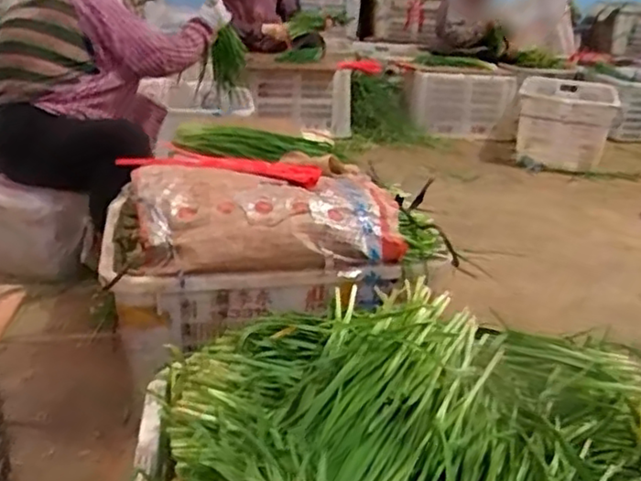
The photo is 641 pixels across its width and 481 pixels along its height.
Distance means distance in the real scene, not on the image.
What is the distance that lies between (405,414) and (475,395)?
9.9 centimetres

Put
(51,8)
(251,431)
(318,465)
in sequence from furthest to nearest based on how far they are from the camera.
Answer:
(51,8) > (251,431) > (318,465)

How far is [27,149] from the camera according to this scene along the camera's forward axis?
1984 mm

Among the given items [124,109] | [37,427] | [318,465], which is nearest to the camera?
[318,465]

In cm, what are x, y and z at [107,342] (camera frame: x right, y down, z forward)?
(-53.3, 25.7, 166.7)

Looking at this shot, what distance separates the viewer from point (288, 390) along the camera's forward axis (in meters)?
0.769

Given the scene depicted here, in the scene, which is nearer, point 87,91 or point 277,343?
point 277,343

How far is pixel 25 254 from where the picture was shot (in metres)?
1.898

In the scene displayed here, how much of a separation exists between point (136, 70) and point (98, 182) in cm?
34.6

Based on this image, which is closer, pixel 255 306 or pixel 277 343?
pixel 277 343

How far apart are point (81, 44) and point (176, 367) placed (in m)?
1.321

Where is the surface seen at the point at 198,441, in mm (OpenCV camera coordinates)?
(-132, 218, 716)

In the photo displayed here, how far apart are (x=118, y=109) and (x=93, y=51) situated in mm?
173

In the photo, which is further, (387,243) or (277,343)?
(387,243)

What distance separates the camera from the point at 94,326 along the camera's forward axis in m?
1.703

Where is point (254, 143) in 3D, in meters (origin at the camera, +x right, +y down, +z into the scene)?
(-0.185, -0.273, 1.860)

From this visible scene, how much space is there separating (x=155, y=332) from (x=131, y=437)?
9.64 inches

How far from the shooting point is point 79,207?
1.929 metres

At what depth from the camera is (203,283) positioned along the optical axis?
118.1 centimetres

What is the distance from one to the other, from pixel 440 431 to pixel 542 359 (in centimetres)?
22.1

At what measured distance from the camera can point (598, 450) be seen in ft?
2.677

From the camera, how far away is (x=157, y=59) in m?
1.955

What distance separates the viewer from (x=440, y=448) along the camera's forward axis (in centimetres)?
69.7
